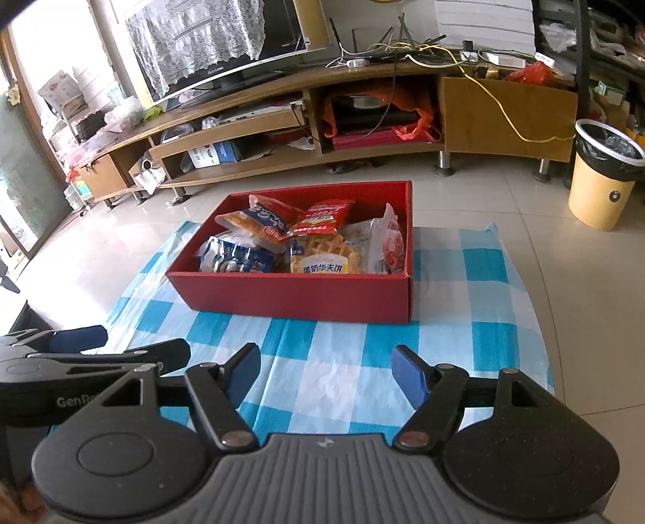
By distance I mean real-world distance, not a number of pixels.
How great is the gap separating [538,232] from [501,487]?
87.3cm

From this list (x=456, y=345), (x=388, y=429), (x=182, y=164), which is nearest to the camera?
(x=388, y=429)

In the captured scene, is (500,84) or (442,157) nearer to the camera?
(500,84)

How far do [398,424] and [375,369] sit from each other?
0.06 metres

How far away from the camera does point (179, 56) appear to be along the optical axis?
84.6cm

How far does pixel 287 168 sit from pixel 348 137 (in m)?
0.23

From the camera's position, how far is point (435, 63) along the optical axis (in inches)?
25.26

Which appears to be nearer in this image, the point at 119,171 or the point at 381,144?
the point at 381,144

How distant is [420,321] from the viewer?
0.30 m

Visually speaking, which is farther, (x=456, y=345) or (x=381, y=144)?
(x=381, y=144)

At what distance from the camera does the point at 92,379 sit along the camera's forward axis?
0.300ft

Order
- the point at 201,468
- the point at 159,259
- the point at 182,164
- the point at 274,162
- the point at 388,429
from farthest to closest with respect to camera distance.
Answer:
the point at 182,164 > the point at 274,162 > the point at 159,259 > the point at 388,429 > the point at 201,468

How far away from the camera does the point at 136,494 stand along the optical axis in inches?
1.34

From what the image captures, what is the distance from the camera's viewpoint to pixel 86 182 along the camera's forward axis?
1.32 metres

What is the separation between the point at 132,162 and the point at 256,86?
0.87 meters

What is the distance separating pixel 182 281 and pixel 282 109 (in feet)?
2.29

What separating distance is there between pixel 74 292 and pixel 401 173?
59.35 inches

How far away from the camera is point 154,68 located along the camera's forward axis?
88.4cm

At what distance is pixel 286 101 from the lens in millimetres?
810

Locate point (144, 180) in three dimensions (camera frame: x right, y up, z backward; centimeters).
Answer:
(-84.4, 47.0, -116.1)

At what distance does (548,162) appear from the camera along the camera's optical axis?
0.76 metres

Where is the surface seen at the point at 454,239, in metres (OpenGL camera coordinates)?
(0.171, 0.055, -0.367)

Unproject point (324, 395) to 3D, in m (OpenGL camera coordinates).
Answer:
(0.000, -0.107, -0.268)
